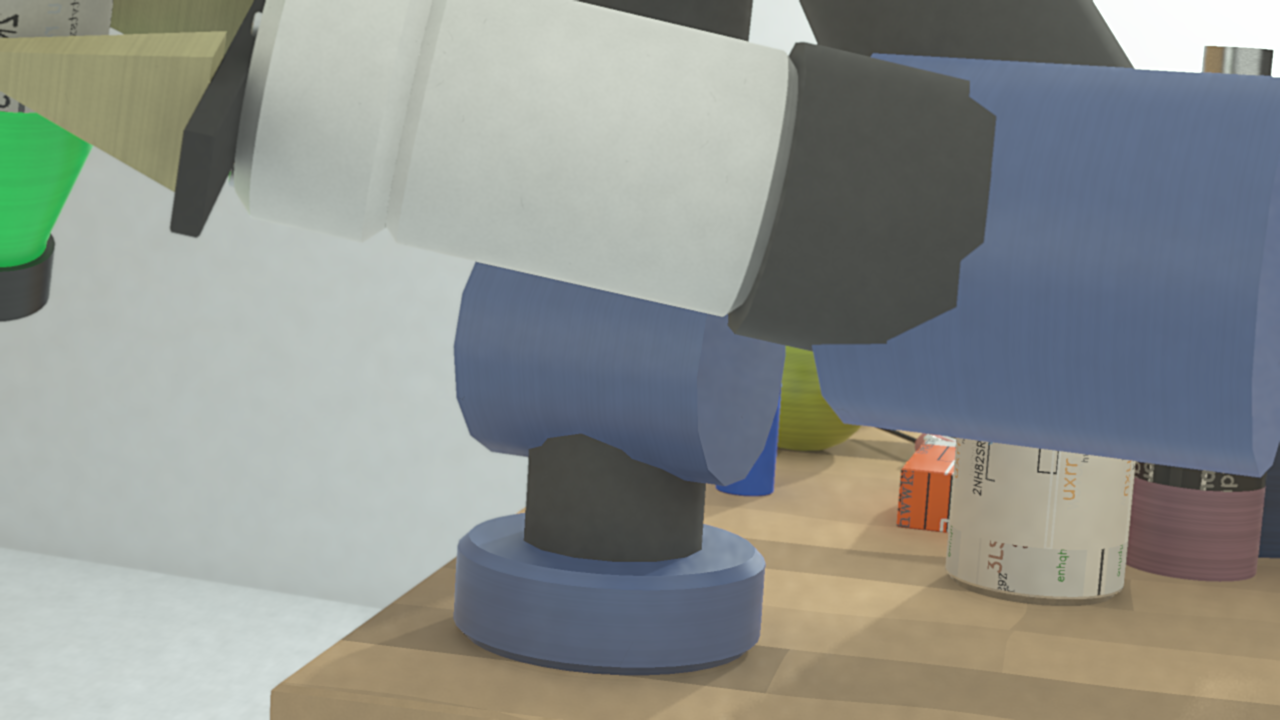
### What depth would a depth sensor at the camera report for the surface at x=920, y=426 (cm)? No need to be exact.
47 cm

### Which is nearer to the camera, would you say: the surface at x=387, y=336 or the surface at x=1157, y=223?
the surface at x=1157, y=223

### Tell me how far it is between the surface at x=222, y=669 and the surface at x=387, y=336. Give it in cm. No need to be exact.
71 cm

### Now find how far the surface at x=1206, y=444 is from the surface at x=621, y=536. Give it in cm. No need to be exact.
33 cm

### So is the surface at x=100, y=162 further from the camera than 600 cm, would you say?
no

